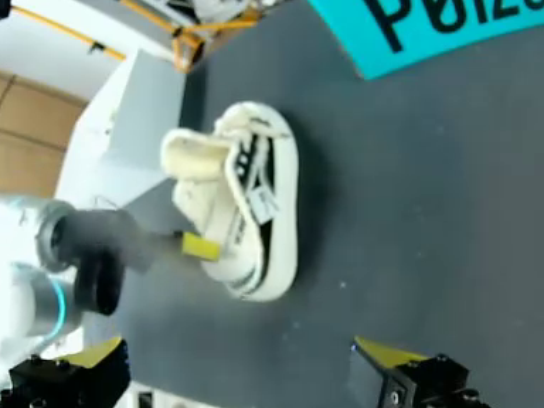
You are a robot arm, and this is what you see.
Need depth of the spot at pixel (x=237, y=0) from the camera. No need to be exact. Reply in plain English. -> Around 200 centimetres.
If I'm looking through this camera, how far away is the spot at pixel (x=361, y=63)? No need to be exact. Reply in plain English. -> Looks like 31 centimetres.
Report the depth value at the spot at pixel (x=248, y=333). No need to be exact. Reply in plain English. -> Its depth is about 33 centimetres.
